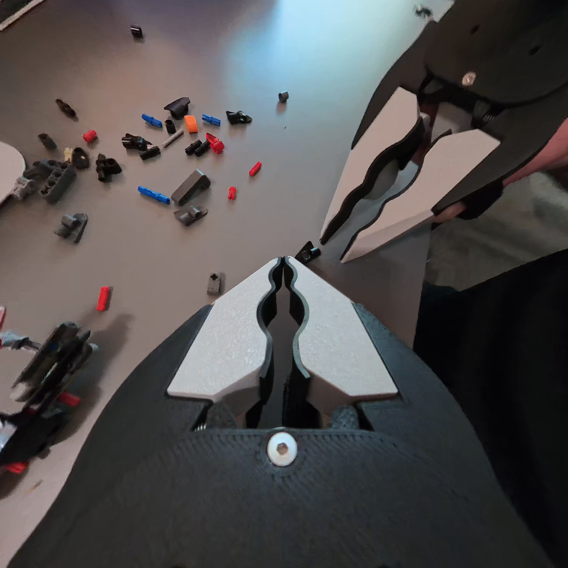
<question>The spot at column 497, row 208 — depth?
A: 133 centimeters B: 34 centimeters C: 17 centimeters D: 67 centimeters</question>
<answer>A: 133 centimeters</answer>
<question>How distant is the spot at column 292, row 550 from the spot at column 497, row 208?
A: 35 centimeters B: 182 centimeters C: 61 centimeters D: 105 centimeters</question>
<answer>B: 182 centimeters</answer>
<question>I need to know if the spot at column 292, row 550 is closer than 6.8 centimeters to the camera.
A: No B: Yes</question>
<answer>B: Yes</answer>
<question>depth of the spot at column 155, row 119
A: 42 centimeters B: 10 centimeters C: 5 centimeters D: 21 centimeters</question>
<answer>D: 21 centimeters</answer>
